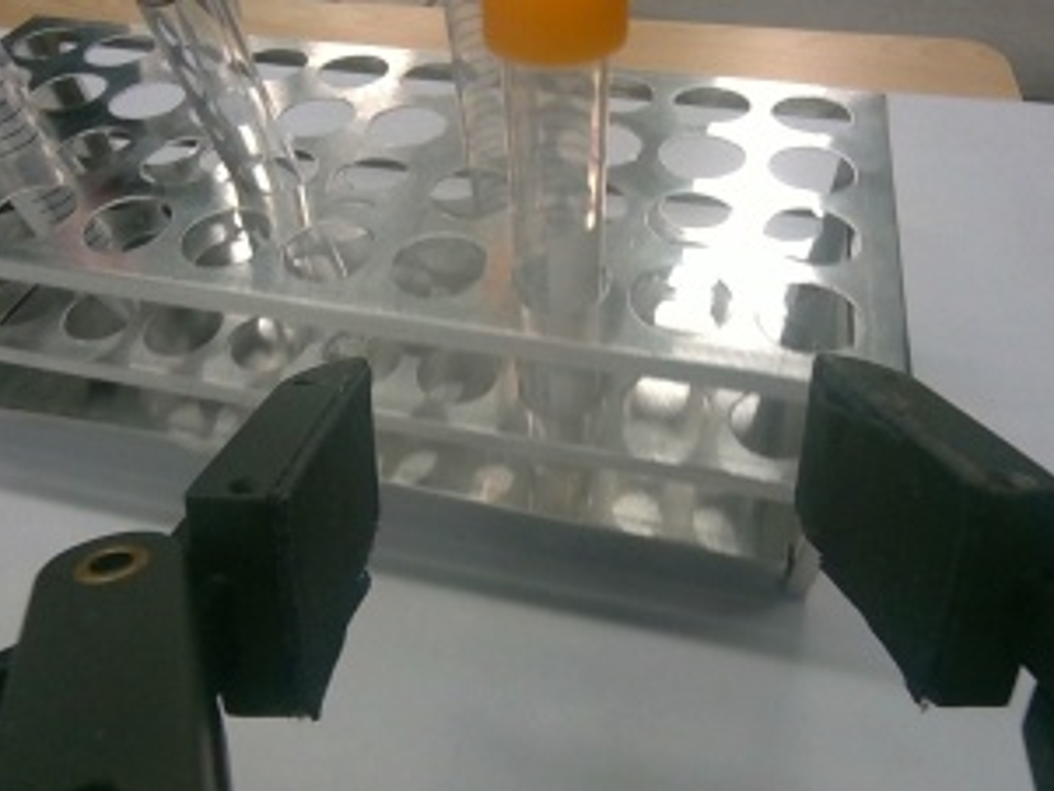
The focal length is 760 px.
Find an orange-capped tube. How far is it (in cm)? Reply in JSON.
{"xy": [537, 36], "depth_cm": 10.2}
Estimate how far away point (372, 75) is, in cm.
20.1
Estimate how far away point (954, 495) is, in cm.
7.3
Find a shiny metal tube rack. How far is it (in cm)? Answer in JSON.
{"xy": [131, 323], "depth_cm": 17.4}
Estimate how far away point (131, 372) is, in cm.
17.4
